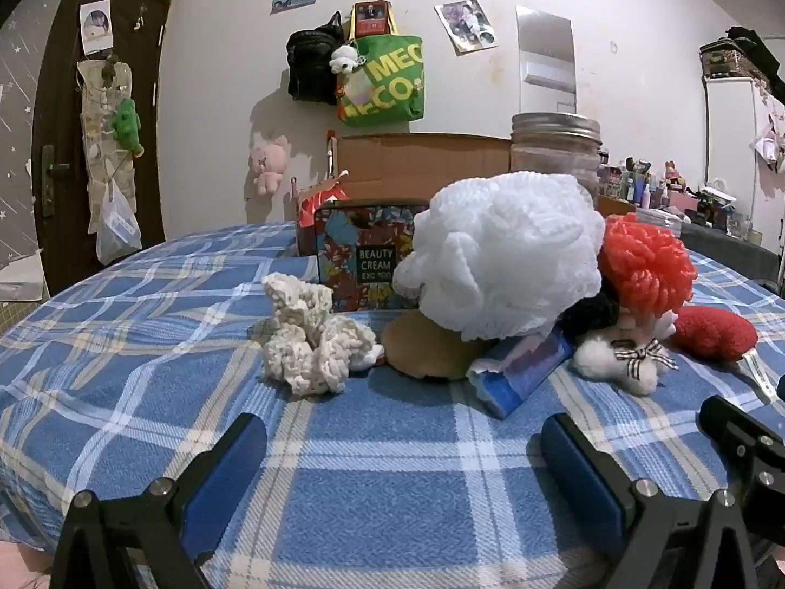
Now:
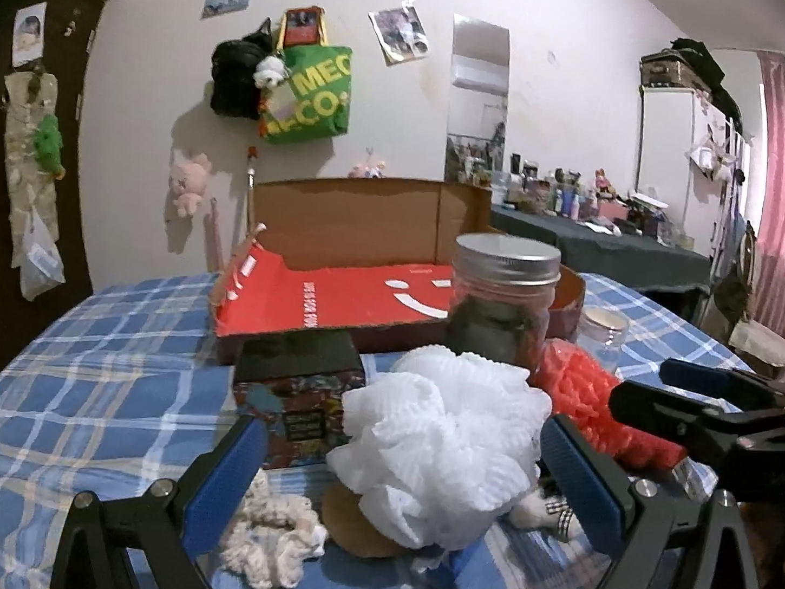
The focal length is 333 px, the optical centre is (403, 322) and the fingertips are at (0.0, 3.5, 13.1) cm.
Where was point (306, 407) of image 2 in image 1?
[380, 242]
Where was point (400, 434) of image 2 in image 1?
[462, 204]
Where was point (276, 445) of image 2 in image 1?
[346, 287]
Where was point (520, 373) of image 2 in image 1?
[571, 178]
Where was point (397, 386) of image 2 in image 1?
[460, 186]
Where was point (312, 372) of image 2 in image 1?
[388, 203]
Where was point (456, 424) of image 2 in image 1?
[513, 192]
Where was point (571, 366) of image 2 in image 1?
[623, 222]
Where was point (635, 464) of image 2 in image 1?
[700, 348]
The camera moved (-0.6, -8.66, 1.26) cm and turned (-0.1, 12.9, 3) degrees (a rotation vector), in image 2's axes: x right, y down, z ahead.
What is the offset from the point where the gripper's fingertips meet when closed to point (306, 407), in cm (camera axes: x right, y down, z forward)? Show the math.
In image 1: (380, 242)
Lens distortion: small
With the camera's turn undone = (380, 242) rotated by (0.1, -12.9, -3) degrees = (298, 241)
Parallax in y = 241 − 407 = -166 px
Pixels from centre = 241 − 322 = -81 px
Depth = (focal length × move down − pixels from centre × move ahead) / parallax = (333 × (-8.66) − (-81) × 1.26) / (-166) = (-2883.78 − (-102.06)) / (-166) = -2781.72 / (-166) = 16.8 cm
Right of the camera ≈ -5.1 cm
Down from the camera ≈ 4.5 cm
From the fingertips = (right, down, depth) − fingertips = (-5.1, 4.5, 16.8) − (0.0, 3.5, 13.1) = (-5.1, 1.0, 3.7) cm
Between the fingers? no
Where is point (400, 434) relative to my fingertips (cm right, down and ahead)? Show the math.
In image 1: (462, 204)
Lens distortion: small
With the camera's turn undone = (462, 204) rotated by (0.1, -12.9, -3) degrees = (380, 204)
Parallax in y = 204 − 434 = -230 px
Pixels from centre = 204 − 322 = -118 px
Depth = (focal length × move down − pixels from centre × move ahead) / parallax = (333 × (-8.66) − (-118) × 1.26) / (-230) = (-2883.78 − (-148.68)) / (-230) = -2735.1 / (-230) = 11.9 cm
Right of the camera = (x − centre x) × depth / focal length = (400 − 403) × 11.9 / 333 = -0.1 cm
Down from the camera = (y − centre y) × depth / focal length = (434 − 322) × 11.9 / 333 = 4.0 cm
From the fingertips = (right, down, depth) − fingertips = (-0.1, 4.0, 11.9) − (0.0, 3.5, 13.1) = (-0.1, 0.5, -1.2) cm
Between the fingers? yes
